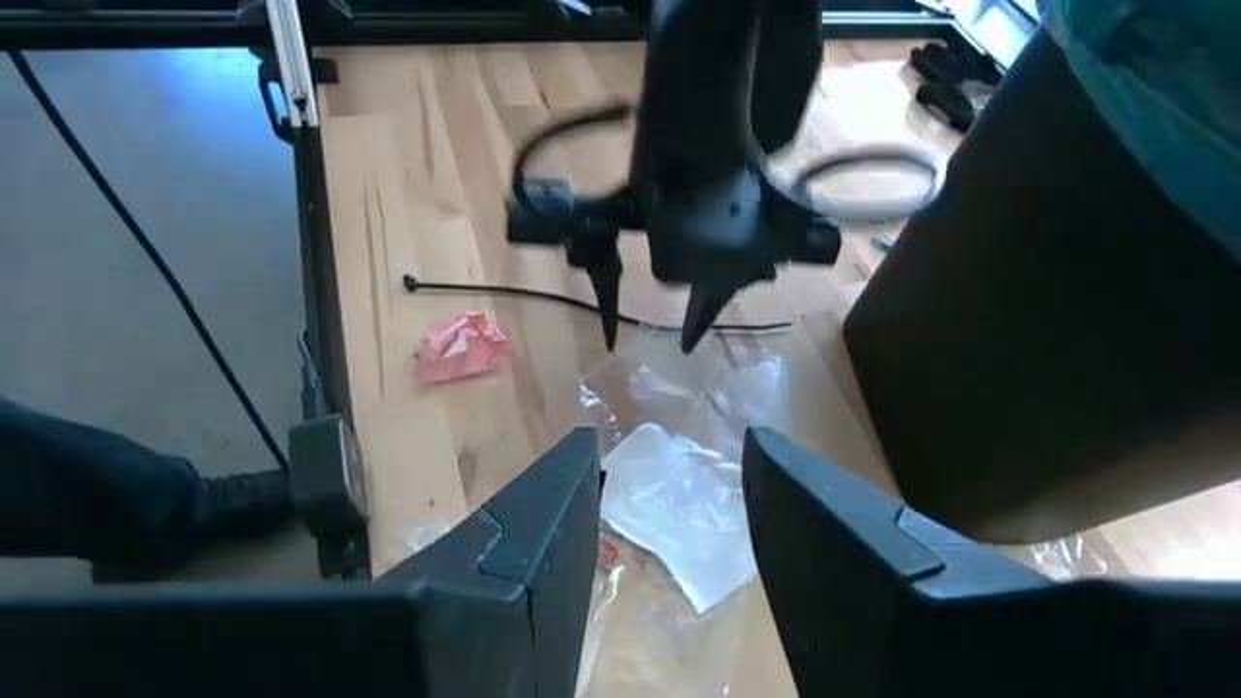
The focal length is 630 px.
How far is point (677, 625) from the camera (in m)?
0.34
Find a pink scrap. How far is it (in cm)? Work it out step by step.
Position in the image: (462, 349)
Edges: (415, 357), (504, 337)
Size in pixels = √((504 − 415)² + (357 − 337)²) = 91 px
Actual size ≈ 5.7 cm
Depth = focal length × actual size / size in pixels = 630 × 5.7 / 91 = 39.5 cm
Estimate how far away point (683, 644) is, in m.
0.33
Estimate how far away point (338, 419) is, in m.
0.31
